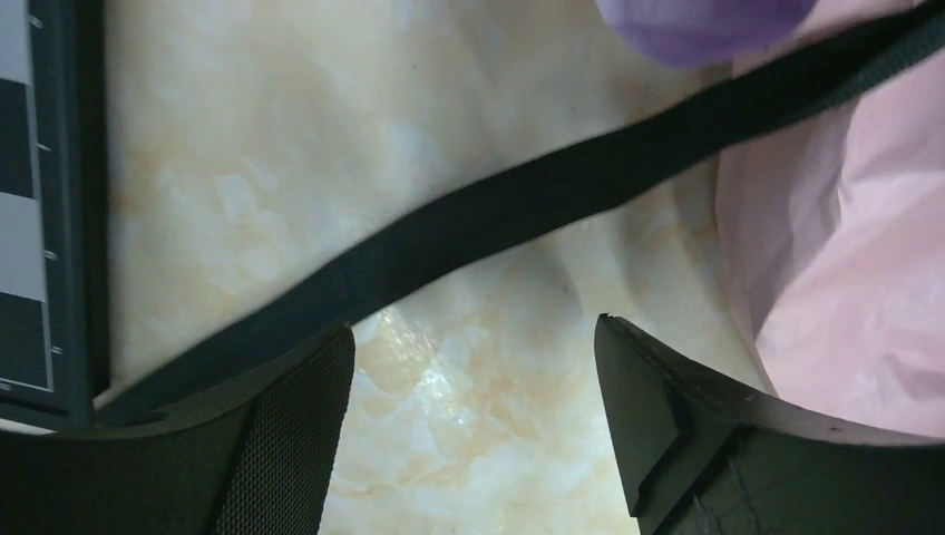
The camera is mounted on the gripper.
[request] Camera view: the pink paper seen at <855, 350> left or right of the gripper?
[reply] right
